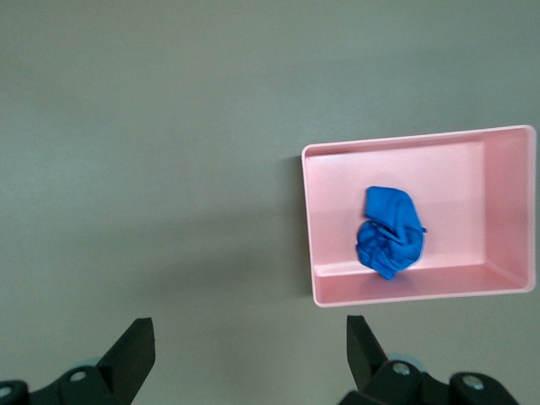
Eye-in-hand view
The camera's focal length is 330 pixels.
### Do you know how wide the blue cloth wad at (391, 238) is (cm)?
Looks like 9.8 centimetres.

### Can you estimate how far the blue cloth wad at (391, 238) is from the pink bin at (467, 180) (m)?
Somewhere around 0.172 metres.

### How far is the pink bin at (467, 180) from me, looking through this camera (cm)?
About 54.5 centimetres from the camera.

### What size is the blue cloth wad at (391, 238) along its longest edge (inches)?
Estimated 5.7 inches.

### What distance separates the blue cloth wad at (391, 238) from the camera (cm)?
Roughly 51.3 centimetres.

